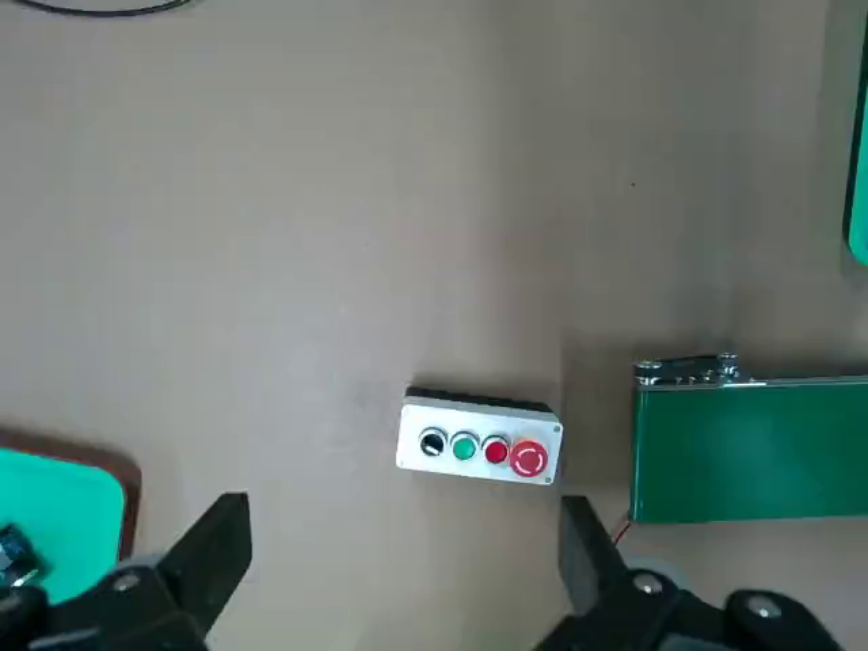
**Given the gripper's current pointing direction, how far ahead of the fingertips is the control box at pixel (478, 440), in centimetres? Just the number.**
38

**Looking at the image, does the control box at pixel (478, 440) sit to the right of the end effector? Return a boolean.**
True

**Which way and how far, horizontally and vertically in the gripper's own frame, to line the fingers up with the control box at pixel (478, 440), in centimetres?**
5 to the right / 11 down

